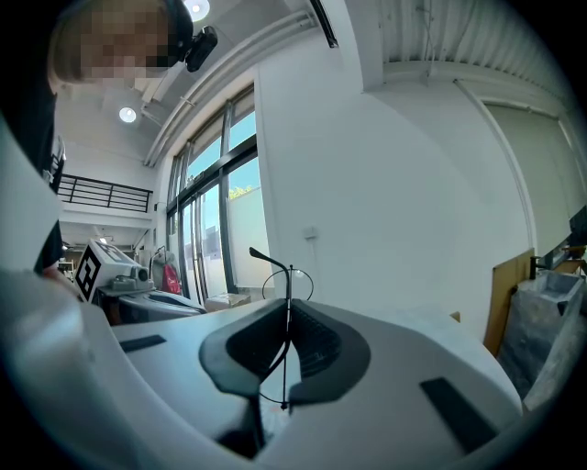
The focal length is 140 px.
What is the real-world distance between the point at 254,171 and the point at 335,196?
130.5 centimetres

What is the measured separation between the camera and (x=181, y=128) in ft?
8.756

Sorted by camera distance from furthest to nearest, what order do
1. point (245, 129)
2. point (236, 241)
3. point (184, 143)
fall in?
point (184, 143), point (245, 129), point (236, 241)

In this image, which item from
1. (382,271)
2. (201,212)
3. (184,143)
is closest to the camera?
(382,271)

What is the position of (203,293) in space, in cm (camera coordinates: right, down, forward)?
(-153.4, 106.2, 204.2)

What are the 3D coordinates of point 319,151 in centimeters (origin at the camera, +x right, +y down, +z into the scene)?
(22.2, -64.2, 98.9)

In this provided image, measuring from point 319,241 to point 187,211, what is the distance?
9.490ft

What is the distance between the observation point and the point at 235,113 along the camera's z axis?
2.250m

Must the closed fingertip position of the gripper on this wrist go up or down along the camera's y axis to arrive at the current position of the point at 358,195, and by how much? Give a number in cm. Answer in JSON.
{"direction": "up", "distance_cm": 30.1}

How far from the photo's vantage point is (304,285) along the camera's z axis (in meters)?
0.978

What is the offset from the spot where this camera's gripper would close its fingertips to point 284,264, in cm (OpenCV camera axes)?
(-4.7, 20.4, 95.7)

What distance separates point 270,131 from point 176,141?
13.098 feet

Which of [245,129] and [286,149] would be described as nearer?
[286,149]

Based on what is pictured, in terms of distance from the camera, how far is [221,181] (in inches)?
76.43

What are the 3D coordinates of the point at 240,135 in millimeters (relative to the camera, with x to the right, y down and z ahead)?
(-880, -1677, 2026)

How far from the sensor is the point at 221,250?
1.846 meters

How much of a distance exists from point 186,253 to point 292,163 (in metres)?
2.687

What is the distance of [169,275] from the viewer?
2.021 meters

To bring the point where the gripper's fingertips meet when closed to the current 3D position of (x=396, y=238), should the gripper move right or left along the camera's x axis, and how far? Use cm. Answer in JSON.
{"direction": "right", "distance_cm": 65.7}

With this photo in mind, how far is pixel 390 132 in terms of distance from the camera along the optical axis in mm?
748

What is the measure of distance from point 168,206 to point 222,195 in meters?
2.632

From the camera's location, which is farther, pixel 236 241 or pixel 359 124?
pixel 236 241

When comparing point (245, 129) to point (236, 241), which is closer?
point (236, 241)

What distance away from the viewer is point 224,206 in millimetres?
1911

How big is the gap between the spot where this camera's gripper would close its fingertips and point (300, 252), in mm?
916

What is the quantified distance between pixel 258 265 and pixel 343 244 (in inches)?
43.28

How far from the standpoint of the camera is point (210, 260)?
2.018m
